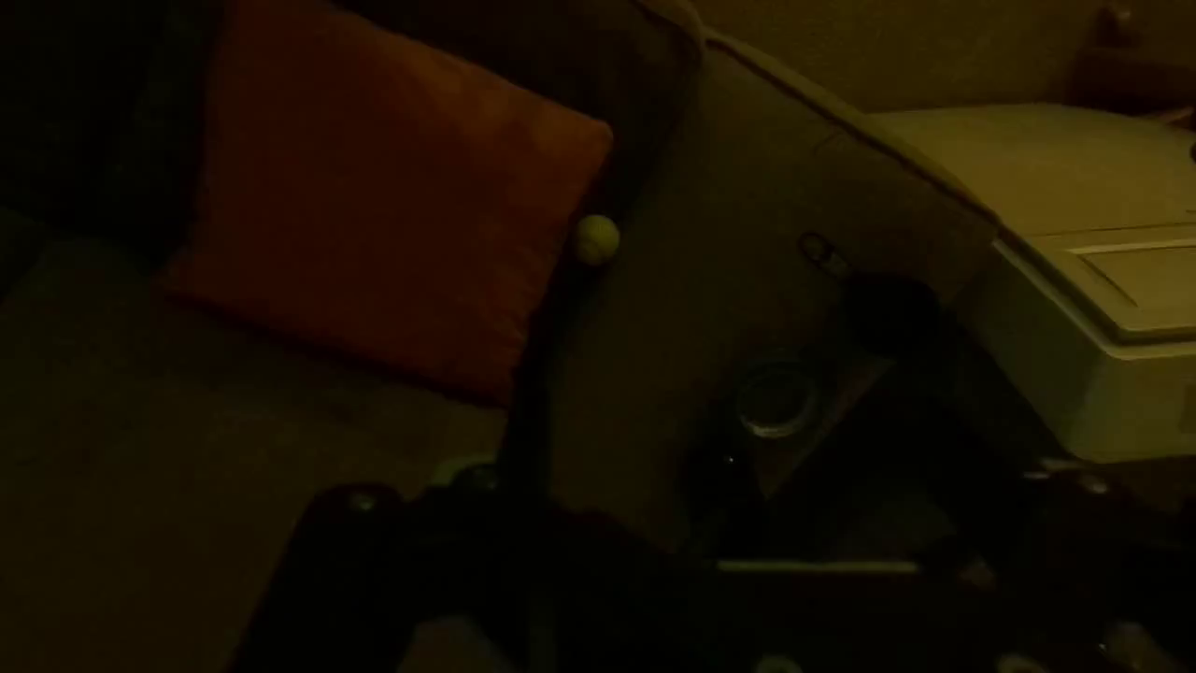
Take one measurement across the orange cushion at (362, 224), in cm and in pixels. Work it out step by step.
Physical size ≈ 34.9 cm
Edge pixels: (317, 343), (430, 48)
Size in pixels = √((430 - 317)² + (343 - 48)²) = 316 px
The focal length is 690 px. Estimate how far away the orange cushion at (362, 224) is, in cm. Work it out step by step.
Depth = focal length · physical size / size in pixels = 690 · 34.9 / 316 = 76.2 cm
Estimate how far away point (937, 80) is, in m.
0.970
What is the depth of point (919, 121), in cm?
95.4
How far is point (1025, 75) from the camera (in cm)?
98.3
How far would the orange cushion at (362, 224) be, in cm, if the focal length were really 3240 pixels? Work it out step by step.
Depth = focal length · physical size / size in pixels = 3240 · 34.9 / 316 = 357.8 cm
